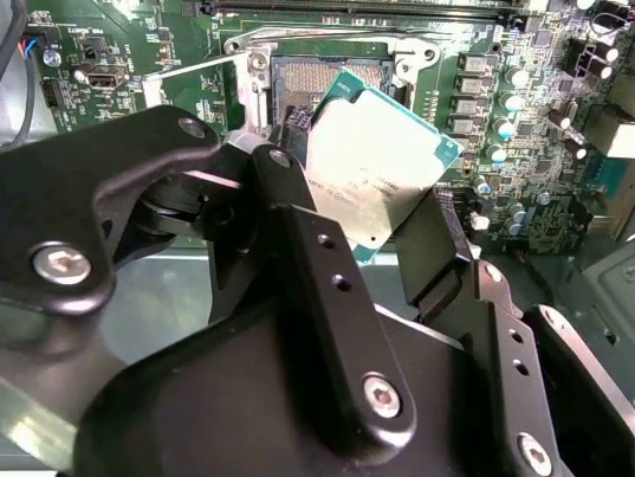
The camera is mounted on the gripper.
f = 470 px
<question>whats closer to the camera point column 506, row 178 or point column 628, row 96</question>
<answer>point column 628, row 96</answer>
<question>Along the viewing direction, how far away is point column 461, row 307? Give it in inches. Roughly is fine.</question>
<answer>5</answer>
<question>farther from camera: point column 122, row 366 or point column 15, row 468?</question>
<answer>point column 15, row 468</answer>
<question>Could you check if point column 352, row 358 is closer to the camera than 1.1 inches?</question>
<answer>no</answer>
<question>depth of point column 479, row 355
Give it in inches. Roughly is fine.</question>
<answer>4</answer>
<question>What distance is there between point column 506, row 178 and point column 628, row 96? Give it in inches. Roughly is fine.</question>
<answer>3</answer>
